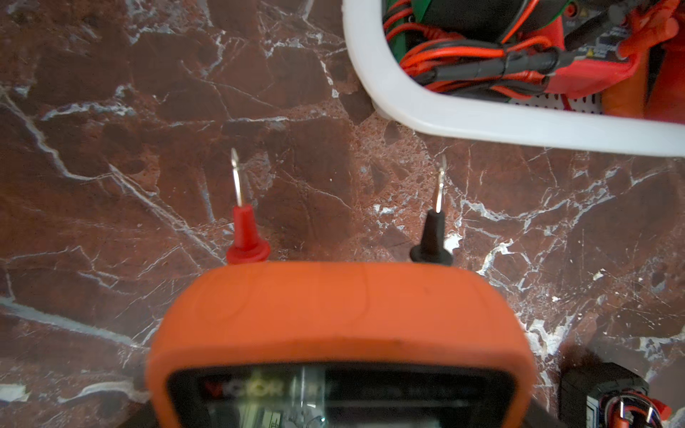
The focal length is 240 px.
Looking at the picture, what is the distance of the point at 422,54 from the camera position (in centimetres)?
10.9

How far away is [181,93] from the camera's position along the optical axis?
17.0 cm

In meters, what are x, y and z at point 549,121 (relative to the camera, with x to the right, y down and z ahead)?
(0.083, -0.034, 0.095)

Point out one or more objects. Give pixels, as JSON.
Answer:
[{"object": "orange multimeter", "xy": [334, 315]}]

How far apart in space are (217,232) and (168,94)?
9.7 cm

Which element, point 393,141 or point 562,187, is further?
point 562,187

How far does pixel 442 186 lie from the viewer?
0.20m

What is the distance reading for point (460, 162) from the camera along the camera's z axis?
20.4cm

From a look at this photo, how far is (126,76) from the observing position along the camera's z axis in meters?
0.16

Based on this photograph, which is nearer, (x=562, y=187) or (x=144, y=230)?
(x=144, y=230)

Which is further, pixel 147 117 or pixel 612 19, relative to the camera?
pixel 147 117

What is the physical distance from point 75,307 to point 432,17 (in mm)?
280

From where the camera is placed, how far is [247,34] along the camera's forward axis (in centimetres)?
17.4

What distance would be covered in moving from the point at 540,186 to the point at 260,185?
0.794 ft

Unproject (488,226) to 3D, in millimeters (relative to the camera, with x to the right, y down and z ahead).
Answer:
(129, 11, 210)

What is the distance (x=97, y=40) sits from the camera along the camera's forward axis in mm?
161

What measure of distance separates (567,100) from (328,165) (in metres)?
0.20

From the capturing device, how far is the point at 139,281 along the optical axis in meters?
0.17
